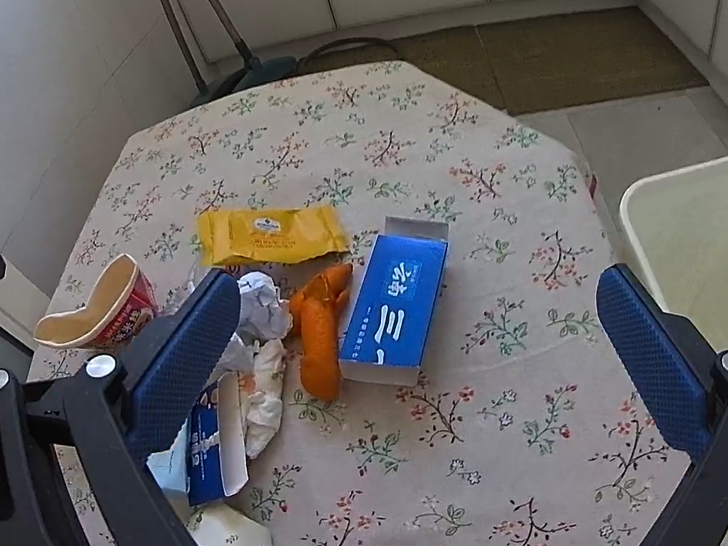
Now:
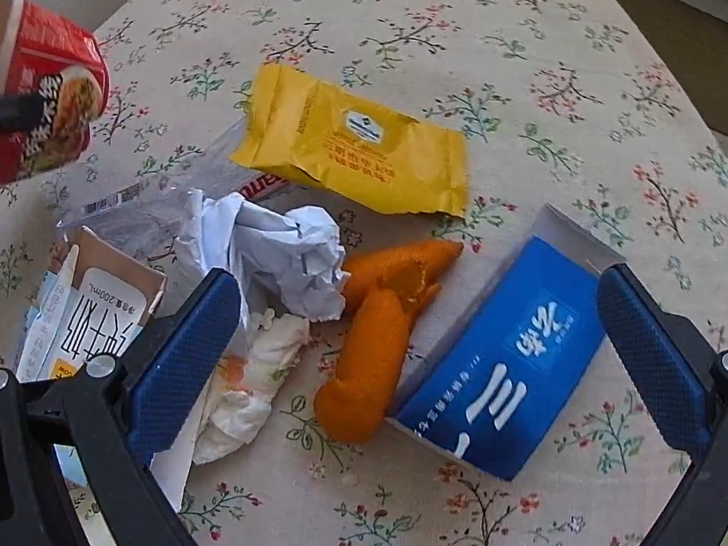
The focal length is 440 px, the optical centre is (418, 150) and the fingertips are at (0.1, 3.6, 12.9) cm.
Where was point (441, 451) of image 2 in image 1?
[381, 373]
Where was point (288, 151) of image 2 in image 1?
[228, 250]
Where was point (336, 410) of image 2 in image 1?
[309, 373]
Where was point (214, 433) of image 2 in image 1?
[253, 428]
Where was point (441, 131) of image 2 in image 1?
[317, 209]
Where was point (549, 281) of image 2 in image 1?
[396, 253]
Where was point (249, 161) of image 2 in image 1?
[210, 262]
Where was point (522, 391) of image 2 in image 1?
[402, 314]
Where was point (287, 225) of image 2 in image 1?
[241, 284]
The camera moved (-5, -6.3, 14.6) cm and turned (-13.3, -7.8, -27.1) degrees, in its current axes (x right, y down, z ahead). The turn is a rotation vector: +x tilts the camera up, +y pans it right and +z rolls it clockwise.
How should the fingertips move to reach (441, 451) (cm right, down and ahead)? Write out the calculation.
Match in image 1: (381, 373)
Lens distortion: too large to triangulate
Depth ~ 14.7 cm
Right of the camera ~ 0.9 cm
Down from the camera ~ 12.1 cm
Offset = (right, down, depth) - fingertips = (0.9, 12.1, 14.7) - (0.1, 3.6, 12.9) = (0.8, 8.5, 1.8) cm
Between the fingers? no
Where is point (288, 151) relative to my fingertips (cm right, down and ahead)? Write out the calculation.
Match in image 1: (228, 250)
Lens distortion: significant, but it mostly cancels in the depth
With the camera's turn undone = (228, 250) rotated by (13.3, 7.8, 27.1) degrees = (294, 69)
Shift in y = 69 - 151 = -82 px
Pixels from centre = 69 - 150 = -81 px
Depth = (focal length * move down - pixels from centre * move ahead) / shift = (440 * (-6.3) - (-81) * 14.6) / (-82) = (-2772 - (-1182.6)) / (-82) = -1589.4 / (-82) = 19.4 cm
Right of the camera ~ -5.9 cm
Down from the camera ~ 0.1 cm
Offset = (right, down, depth) - fingertips = (-5.9, 0.1, 19.4) - (0.1, 3.6, 12.9) = (-6.0, -3.5, 6.5) cm
Between the fingers? no
